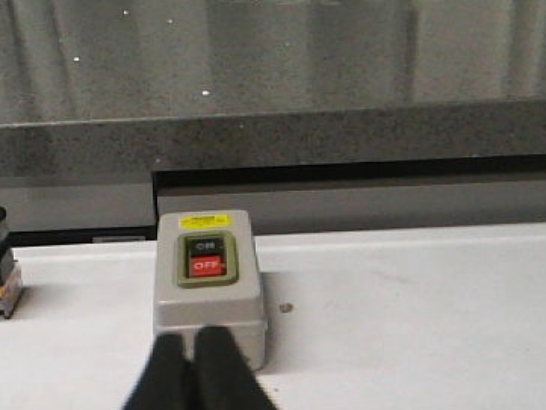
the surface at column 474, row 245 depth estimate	53.0 centimeters
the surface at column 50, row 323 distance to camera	44.4 centimeters
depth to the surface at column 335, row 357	41.7 centimeters
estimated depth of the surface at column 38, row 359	41.3 centimeters
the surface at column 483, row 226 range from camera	55.3 centimeters
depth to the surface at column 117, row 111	50.5 centimeters
